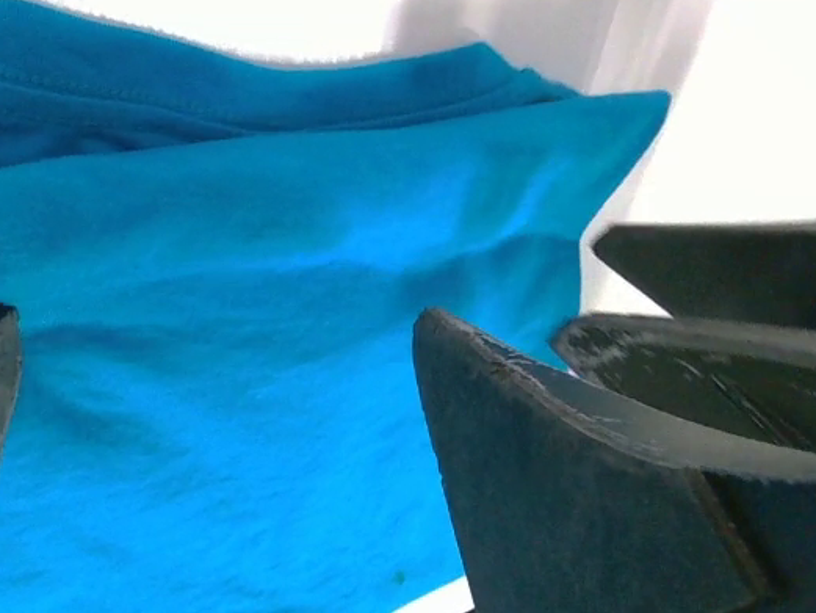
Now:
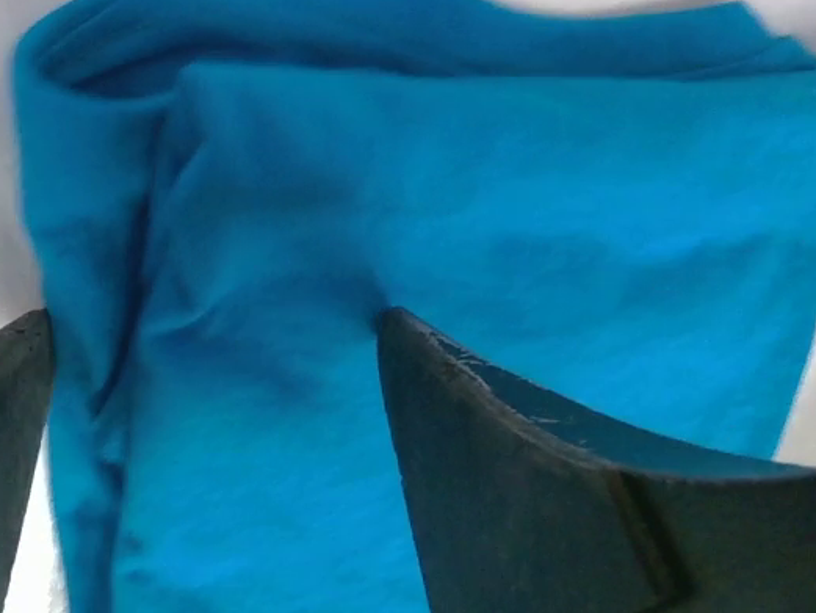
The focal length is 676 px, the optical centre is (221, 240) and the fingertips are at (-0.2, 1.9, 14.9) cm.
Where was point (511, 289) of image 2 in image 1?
[281, 318]
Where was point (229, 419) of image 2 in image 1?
[22, 460]
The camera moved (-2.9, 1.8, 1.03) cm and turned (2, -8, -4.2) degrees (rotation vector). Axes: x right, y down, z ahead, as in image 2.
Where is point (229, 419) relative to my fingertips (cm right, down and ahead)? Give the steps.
In image 1: (22, 460)
Lens distortion: small
Without the rotation = (22, 460) rotated by (-2, 8, 4.2) degrees = (103, 467)
Shift in x = 103 − 229 = -126 px
Pixels from centre = 103 − 221 = -118 px
Depth = (focal length × move right − pixels from centre × move ahead) ÷ shift = (676 × (-2.9) − (-118) × 1.03) ÷ (-126) = (-1960.4 − (-121.54)) ÷ (-126) = -1838.86 ÷ (-126) = 14.6 cm
Right of the camera = (x − centre x) × depth ÷ focal length = (229 − 221) × 14.6 ÷ 676 = 0.2 cm
Down from the camera = (y − centre y) × depth ÷ focal length = (419 − 240) × 14.6 ÷ 676 = 3.9 cm
From the fingertips = (right, down, depth) − fingertips = (0.2, 3.9, 14.6) − (-0.2, 1.9, 14.9) = (0.4, 2.0, -0.3) cm
Between the fingers? maybe
